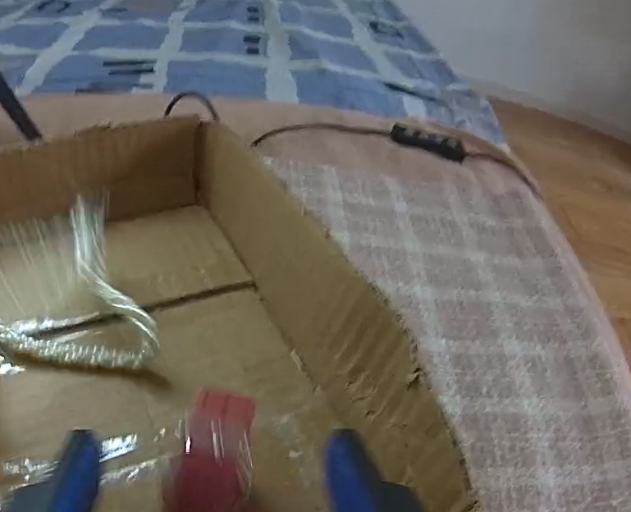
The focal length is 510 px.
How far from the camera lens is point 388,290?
0.970 feet

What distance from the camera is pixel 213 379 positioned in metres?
0.22

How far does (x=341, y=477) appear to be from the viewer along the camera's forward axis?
102mm

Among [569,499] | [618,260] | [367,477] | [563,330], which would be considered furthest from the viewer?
[618,260]

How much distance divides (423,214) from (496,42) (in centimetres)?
139.4

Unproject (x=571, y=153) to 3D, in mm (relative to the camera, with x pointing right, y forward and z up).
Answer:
(807, 1411, 330)

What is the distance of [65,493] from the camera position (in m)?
0.08

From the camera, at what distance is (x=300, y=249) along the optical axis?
0.775 ft

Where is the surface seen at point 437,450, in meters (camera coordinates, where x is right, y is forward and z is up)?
(0.045, 0.163, -0.065)

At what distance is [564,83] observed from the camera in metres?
1.55

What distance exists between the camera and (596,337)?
0.937ft

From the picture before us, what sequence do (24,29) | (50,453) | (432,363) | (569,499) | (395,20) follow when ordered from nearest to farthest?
1. (50,453)
2. (569,499)
3. (432,363)
4. (24,29)
5. (395,20)

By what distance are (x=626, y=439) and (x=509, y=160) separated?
0.31 metres

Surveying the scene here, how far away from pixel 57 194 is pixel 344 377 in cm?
19.2

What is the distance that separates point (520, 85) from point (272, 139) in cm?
146.8

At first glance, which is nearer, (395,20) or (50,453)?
(50,453)

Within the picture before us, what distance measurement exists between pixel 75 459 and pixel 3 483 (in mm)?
114

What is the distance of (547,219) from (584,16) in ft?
4.76

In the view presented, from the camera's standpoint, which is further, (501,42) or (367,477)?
(501,42)

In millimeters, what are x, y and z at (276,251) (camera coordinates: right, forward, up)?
(-20, 254, 2)

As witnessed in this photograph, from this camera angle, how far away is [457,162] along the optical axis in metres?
0.44

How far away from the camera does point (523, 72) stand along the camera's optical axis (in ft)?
5.03

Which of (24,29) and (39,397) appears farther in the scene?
(24,29)
